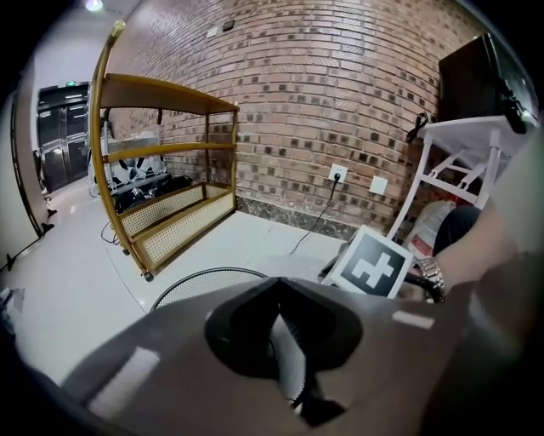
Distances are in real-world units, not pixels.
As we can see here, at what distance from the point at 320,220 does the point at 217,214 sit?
2.006 ft

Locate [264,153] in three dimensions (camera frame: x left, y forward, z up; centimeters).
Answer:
(6.3, 70.7, 36.7)

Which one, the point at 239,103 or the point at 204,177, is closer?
the point at 239,103

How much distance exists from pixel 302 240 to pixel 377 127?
2.400 ft

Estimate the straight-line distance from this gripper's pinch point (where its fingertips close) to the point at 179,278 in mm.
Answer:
514

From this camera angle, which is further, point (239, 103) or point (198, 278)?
point (239, 103)

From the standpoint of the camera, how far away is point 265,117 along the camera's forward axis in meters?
0.611

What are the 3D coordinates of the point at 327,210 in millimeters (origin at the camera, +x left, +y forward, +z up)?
(-313, 738, 34)

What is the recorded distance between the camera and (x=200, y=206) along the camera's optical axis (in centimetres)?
55.4

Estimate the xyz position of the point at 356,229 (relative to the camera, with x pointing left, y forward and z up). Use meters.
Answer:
(-0.496, 0.710, -0.080)

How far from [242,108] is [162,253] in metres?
0.849

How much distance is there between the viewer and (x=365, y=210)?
2.175ft

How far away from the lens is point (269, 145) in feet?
2.225

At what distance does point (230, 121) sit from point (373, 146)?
828 millimetres

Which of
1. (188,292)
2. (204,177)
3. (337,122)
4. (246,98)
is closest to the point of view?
(188,292)

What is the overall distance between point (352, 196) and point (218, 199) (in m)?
0.746

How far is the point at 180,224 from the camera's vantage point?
46.6 centimetres

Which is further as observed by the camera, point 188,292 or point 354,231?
point 354,231

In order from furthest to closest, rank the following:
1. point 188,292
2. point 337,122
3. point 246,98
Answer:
1. point 246,98
2. point 337,122
3. point 188,292

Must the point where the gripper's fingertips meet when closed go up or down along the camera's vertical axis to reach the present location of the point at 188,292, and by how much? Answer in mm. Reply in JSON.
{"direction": "down", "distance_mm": 71}

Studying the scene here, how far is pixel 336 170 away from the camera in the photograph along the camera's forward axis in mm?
621

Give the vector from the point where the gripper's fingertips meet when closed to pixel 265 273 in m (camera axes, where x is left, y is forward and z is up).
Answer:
(0.049, 0.391, -0.182)

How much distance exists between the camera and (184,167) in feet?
3.076

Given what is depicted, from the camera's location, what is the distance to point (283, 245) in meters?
0.668

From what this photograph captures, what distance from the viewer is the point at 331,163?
623mm

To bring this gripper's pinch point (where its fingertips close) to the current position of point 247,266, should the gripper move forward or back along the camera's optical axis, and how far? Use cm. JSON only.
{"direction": "forward", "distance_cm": 41.3}

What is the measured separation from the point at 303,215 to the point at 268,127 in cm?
55.3
